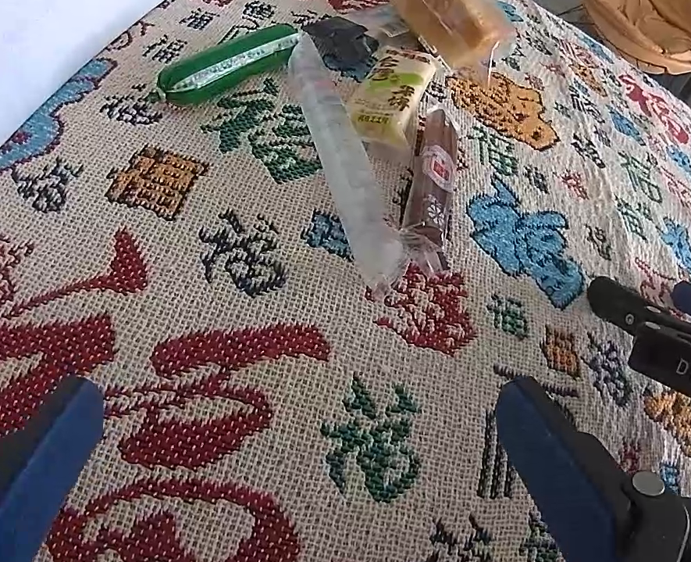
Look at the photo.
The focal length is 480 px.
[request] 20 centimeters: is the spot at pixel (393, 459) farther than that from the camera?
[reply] no
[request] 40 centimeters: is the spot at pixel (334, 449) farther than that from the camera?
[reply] no
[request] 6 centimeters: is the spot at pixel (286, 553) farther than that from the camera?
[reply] yes
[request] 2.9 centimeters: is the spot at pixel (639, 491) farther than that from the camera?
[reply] yes
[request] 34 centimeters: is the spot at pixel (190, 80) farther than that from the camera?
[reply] no
